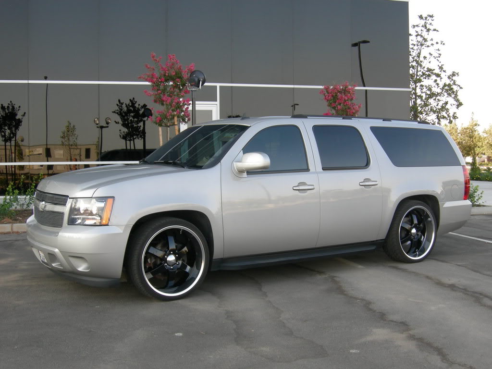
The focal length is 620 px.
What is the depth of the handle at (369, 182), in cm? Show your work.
Endpoints: (358, 183), (378, 182)
Actual size ≈ 21.8 cm
Size in the image = √((378 − 358)² + (183 − 182)²) = 20 px
Depth = focal length × actual size ÷ size in the image = 620 × 21.8 ÷ 20 = 675.8 cm
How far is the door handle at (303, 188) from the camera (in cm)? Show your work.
Endpoints: (292, 188), (314, 187)
Actual size ≈ 23.1 cm
Size in the image = √((314 − 292)² + (188 − 187)²) = 22 px
Depth = focal length × actual size ÷ size in the image = 620 × 23.1 ÷ 22 = 651.0 cm
